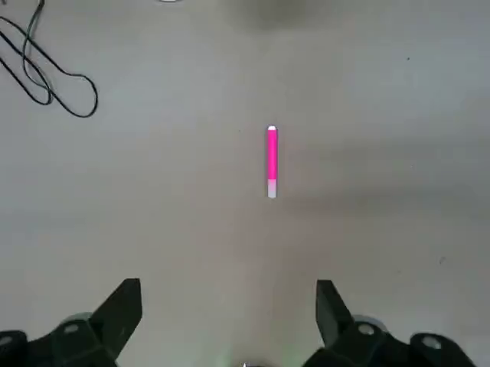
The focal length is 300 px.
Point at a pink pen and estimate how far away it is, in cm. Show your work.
Pixel: (272, 162)
Endpoints: (271, 125), (271, 197)
Size in pixels = 197 - 125 = 72 px
Real size ≈ 13.5 cm
Depth = focal length · real size / size in pixels = 300 · 13.5 / 72 = 56.2 cm
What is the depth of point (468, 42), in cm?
50.2
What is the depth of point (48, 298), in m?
0.65
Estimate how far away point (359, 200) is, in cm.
57.3
